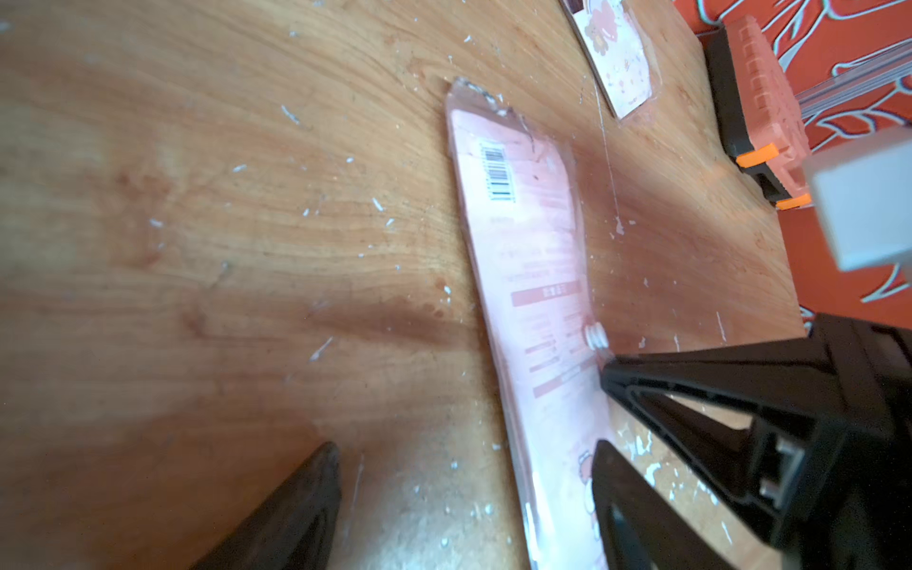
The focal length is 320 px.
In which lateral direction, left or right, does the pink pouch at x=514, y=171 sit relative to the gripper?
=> Right.
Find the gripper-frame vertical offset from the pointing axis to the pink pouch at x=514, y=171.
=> Up by 5.8 cm.
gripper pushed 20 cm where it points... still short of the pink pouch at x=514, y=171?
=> No.
